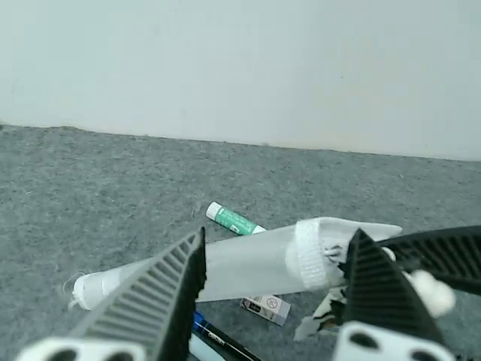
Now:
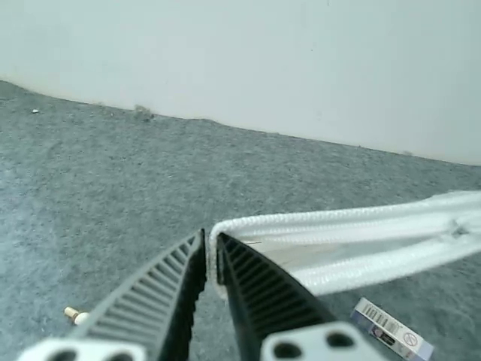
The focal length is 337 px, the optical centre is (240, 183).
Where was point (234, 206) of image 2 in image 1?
[105, 214]
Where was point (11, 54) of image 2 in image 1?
out of view
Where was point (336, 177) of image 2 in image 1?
[205, 172]
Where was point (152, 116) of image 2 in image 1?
[1, 127]
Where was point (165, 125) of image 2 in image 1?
[18, 136]
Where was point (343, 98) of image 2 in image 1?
[207, 97]
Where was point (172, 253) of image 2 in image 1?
on the gripper
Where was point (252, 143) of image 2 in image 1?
[120, 147]
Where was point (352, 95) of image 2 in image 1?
[214, 95]
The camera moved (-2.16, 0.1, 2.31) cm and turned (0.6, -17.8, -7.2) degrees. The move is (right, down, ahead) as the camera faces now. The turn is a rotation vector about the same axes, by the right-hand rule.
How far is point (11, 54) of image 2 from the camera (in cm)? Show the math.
In image 1: out of view, so can't triangulate
Estimated depth ≈ 55.4 cm
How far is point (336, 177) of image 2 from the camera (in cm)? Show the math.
In image 1: (205, 172)
Lens distortion: small
Corrected for the turn = (205, 172) rotated by (-0.6, 17.8, 7.2) degrees = (312, 178)
Parallax in x = 312 − 336 = -24 px
Pixels from centre = 312 − 240 = 72 px
Depth = (focal length × move right − pixels from centre × move ahead) ÷ parallax = (337 × (-2.16) − 72 × 2.31) ÷ (-24) = (-727.92 − 166.32) ÷ (-24) = -894.24 ÷ (-24) = 37.3 cm
